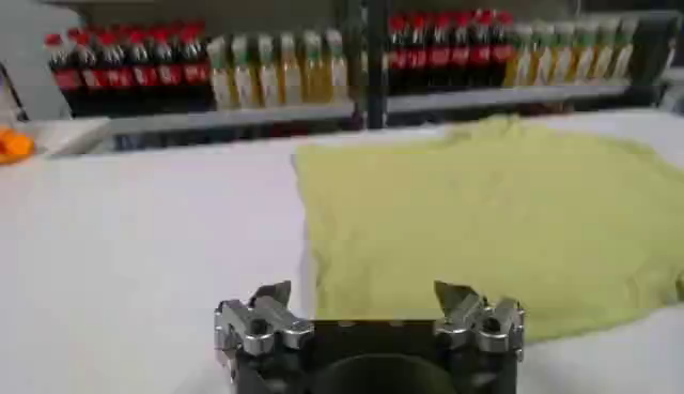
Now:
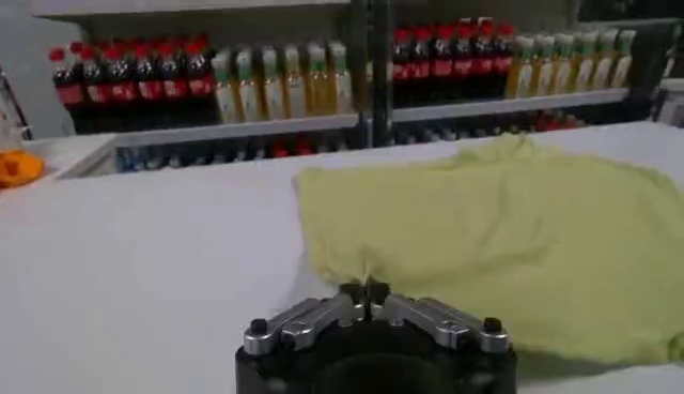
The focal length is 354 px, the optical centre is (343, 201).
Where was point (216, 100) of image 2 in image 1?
[212, 87]
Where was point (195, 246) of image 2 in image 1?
[174, 219]
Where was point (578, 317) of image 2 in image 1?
[551, 285]
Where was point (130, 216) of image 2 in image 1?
[114, 191]
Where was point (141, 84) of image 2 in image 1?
[137, 69]
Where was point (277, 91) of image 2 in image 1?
[273, 79]
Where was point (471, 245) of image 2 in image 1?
[451, 219]
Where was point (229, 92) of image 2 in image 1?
[224, 79]
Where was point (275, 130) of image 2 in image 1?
[269, 118]
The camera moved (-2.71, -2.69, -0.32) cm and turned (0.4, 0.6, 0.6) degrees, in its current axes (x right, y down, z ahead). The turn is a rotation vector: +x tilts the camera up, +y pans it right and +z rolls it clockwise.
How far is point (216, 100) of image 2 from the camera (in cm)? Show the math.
Same point in image 1: (212, 87)
Lens distortion: small
Corrected for the turn = (212, 87) rotated by (-0.4, -0.6, -0.6) degrees = (207, 91)
Parallax in x = 207 - 216 = -9 px, too small to triangulate
Depth by eye: about 105.8 cm
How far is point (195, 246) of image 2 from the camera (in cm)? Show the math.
Same point in image 1: (174, 219)
Lens distortion: small
Corrected for the turn = (174, 219) rotated by (-0.4, -0.6, -0.6) degrees = (170, 223)
Parallax in x = 170 - 195 = -25 px
Pixels from centre = 170 - 343 = -173 px
Depth = (focal length * move right - pixels from centre * move ahead) / parallax = (354 * (-2.71) - (-173) * (-0.32)) / (-25) = (-959.34 - 55.36) / (-25) = -1014.7 / (-25) = 40.6 cm
